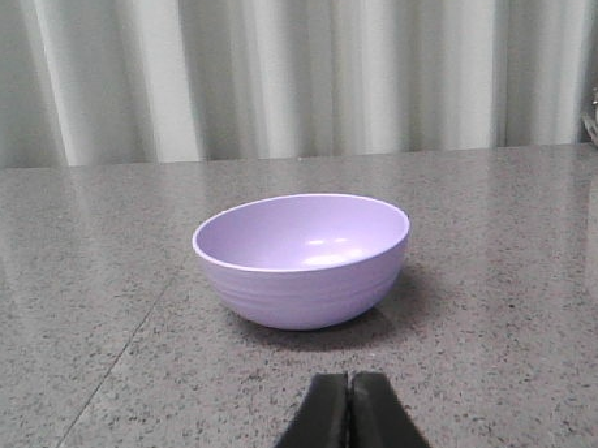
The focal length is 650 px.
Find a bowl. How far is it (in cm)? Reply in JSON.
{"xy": [306, 279], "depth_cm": 33.6}
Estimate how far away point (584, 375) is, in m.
0.334
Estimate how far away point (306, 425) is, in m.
0.095
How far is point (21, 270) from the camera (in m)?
0.509
